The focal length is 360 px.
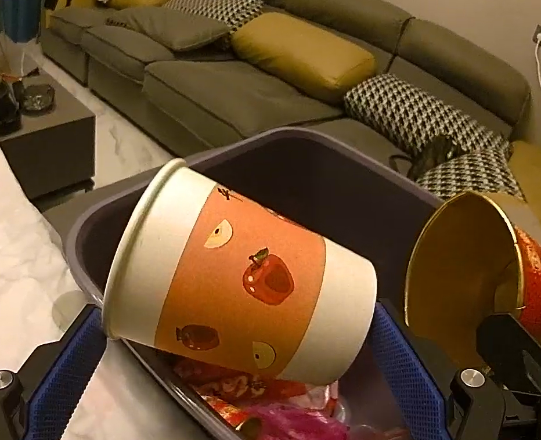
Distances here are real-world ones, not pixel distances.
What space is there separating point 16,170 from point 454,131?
1.33 m

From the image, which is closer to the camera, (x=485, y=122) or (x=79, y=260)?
(x=79, y=260)

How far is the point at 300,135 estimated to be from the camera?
0.29 meters

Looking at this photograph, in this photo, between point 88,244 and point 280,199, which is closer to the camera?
point 88,244

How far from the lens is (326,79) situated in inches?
51.97

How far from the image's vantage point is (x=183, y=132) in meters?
1.26

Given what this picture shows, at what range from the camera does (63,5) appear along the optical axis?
174.5 cm

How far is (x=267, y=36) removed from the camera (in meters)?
1.45

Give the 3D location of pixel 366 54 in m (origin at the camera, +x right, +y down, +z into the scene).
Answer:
(0.424, -0.703, 1.364)

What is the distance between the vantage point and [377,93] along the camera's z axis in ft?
4.10

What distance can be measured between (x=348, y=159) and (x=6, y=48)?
4.624 ft

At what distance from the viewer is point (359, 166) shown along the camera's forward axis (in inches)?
11.10

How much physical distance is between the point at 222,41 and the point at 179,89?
0.52 meters

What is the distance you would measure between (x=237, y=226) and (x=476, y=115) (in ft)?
5.08

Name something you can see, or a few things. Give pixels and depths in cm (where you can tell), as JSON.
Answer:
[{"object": "dark purple trash bin", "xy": [299, 168], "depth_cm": 30.6}, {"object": "grey sofa", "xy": [242, 75], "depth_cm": 136.9}, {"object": "orange apple-print band", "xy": [242, 275]}, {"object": "pink plastic bag", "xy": [294, 435]}]

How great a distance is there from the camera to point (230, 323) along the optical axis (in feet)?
0.32

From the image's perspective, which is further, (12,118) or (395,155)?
(395,155)

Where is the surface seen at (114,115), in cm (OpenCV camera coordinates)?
(-75.2, -51.0, 154.6)
